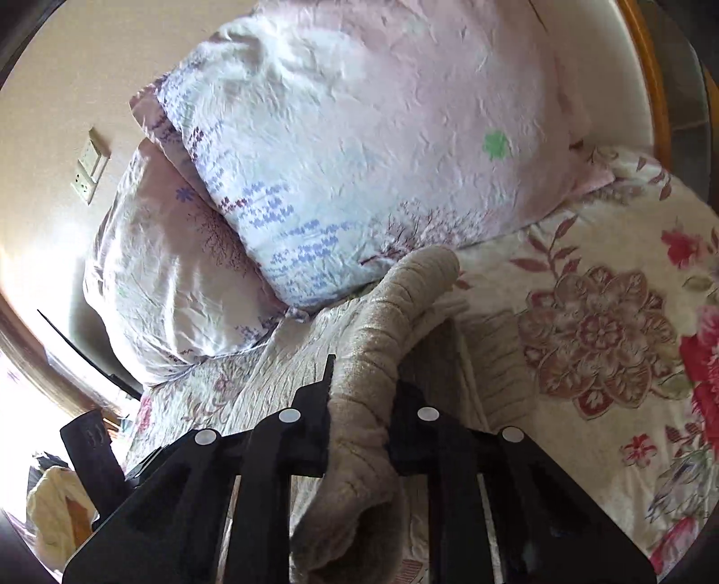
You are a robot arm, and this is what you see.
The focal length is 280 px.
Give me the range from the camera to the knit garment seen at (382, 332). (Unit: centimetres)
The distance from the camera to the knit garment seen at (382, 332) is 10.4 centimetres.
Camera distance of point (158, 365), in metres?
In camera coordinates, point (158, 365) has a depth of 0.421 metres.
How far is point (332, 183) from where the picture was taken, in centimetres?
From where the picture was taken, point (332, 183) is about 22.0 centimetres away.
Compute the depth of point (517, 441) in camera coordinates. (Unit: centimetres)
Looking through the camera, point (517, 441) is about 6.1 centimetres away.
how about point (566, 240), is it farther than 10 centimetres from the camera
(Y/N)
Y
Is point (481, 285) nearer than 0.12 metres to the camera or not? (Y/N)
N
